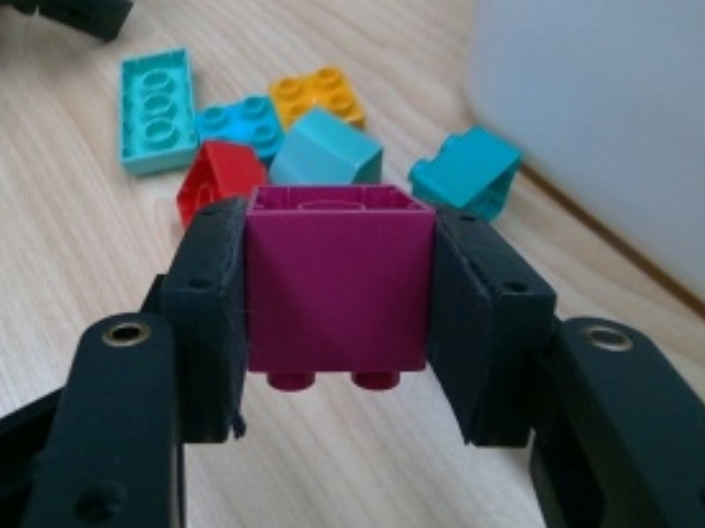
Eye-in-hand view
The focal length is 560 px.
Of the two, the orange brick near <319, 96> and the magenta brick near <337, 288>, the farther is the orange brick.
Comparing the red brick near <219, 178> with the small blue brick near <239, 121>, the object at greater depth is the small blue brick.
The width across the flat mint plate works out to 3.4 centimeters.
